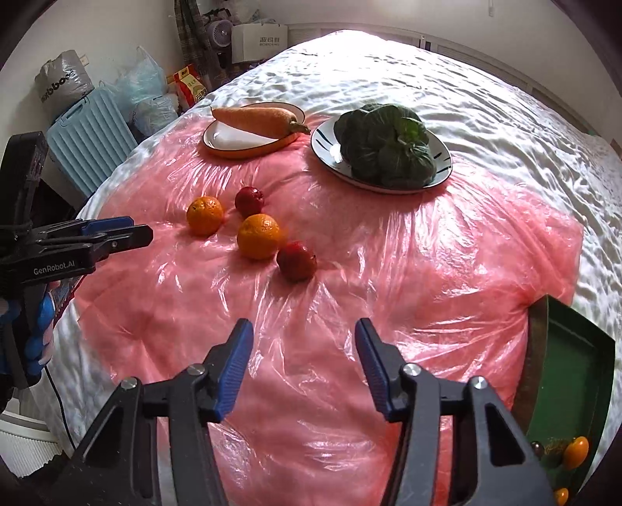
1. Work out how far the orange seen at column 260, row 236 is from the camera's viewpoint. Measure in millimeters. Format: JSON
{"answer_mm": 215}
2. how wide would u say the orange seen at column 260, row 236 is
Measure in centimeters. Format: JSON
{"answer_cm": 4}
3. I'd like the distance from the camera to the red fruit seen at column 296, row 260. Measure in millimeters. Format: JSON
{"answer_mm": 197}
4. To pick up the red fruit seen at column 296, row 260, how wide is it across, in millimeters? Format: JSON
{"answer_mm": 31}
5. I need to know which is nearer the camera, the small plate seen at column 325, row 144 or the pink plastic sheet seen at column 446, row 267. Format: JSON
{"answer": "pink plastic sheet"}
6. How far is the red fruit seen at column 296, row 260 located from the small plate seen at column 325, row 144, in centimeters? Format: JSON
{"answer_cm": 20}
